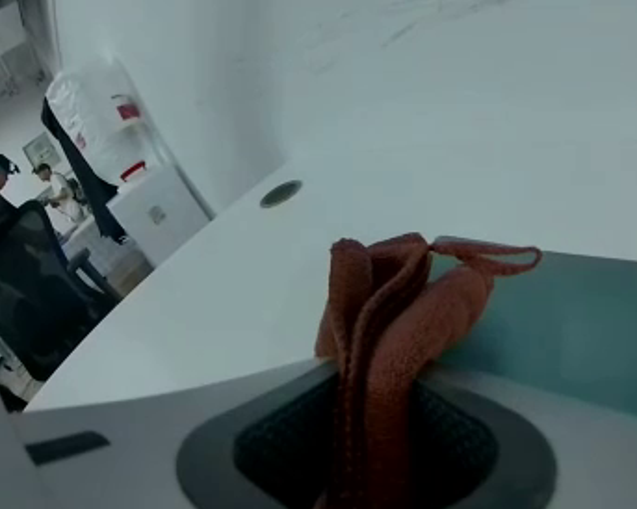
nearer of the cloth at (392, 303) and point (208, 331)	the cloth at (392, 303)
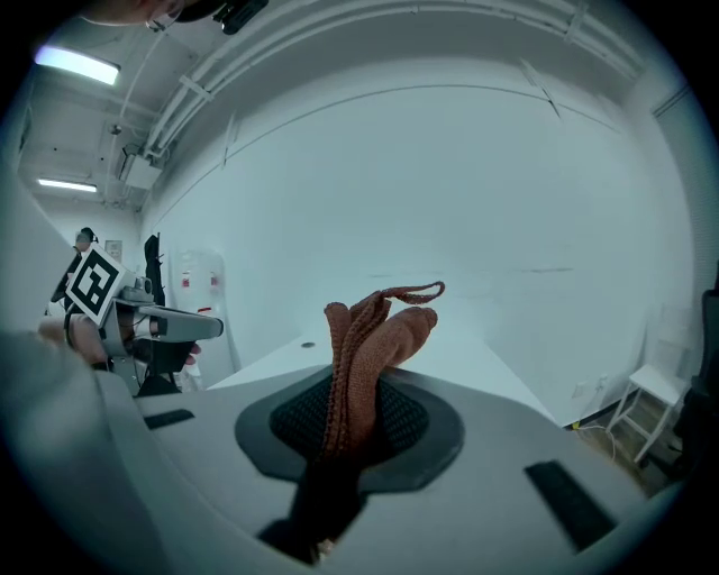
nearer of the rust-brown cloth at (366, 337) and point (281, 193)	the rust-brown cloth at (366, 337)
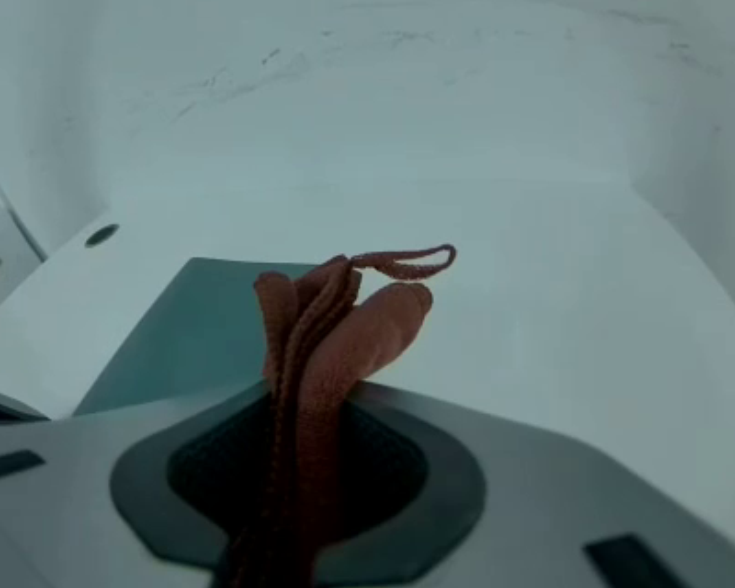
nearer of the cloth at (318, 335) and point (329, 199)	the cloth at (318, 335)
